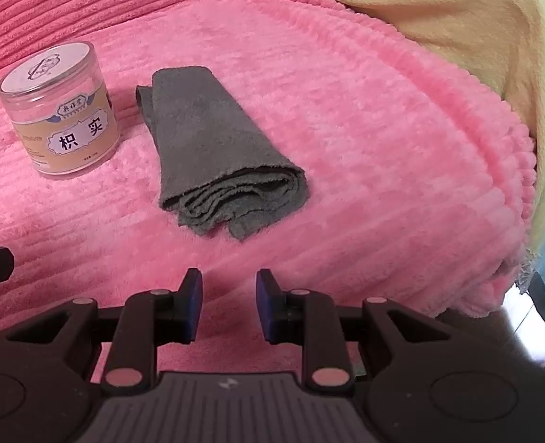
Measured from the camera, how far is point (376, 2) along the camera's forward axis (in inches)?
16.02

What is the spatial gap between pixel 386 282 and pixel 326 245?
0.127 ft

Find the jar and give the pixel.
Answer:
[60,110]

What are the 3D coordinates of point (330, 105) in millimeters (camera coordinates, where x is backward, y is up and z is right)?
(-287, 97, 51)

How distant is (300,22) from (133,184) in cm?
32.3

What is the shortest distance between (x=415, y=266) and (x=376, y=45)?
27.3 cm

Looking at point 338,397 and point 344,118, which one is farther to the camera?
point 344,118

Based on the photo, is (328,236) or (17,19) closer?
(328,236)

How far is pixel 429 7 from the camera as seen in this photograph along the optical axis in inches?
13.76

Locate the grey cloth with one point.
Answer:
[220, 153]

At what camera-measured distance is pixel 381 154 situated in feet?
0.82

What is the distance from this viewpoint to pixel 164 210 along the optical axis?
201 mm

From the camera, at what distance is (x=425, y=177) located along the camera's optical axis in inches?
9.34

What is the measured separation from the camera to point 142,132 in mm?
275

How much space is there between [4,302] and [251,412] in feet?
0.63

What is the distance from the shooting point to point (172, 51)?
0.37 metres

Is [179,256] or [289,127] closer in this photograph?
[179,256]

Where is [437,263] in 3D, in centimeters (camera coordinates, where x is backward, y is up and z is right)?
(-18.5, -2.5, 9.4)

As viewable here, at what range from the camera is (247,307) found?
0.567ft
